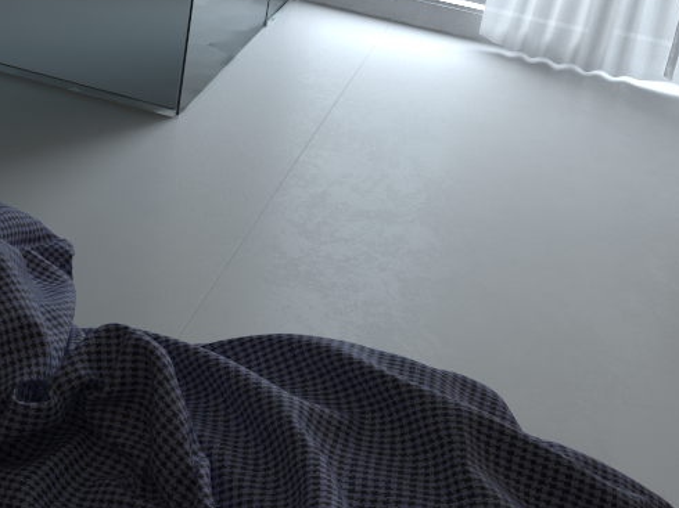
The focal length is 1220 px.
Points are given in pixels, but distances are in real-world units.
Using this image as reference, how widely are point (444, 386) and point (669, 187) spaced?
7.31 ft

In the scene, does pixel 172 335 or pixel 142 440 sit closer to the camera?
pixel 142 440

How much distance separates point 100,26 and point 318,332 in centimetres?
119

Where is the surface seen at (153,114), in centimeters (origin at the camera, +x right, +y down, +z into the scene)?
(-50, -37, 328)

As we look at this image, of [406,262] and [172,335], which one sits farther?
[406,262]

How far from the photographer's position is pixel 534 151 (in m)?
3.50

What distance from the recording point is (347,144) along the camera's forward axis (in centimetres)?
332

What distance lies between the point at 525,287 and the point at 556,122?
1.01 meters

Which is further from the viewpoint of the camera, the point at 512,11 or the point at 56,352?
the point at 512,11

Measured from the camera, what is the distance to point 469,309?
2.71 meters

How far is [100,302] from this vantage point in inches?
97.4

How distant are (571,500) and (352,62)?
271 centimetres

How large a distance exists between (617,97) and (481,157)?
2.59ft

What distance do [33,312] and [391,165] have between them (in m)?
2.03

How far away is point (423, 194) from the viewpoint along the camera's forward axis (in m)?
3.15

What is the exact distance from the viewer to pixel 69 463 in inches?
49.8

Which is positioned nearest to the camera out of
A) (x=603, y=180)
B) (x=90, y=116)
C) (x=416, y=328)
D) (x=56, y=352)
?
(x=56, y=352)

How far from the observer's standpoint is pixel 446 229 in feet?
9.87

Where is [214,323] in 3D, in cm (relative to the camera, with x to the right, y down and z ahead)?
(-25, 14, 249)

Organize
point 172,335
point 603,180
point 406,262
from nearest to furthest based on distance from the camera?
point 172,335
point 406,262
point 603,180

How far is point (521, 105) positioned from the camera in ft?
12.4

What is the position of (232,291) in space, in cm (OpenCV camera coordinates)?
(-23, 8, 260)

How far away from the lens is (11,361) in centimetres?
127
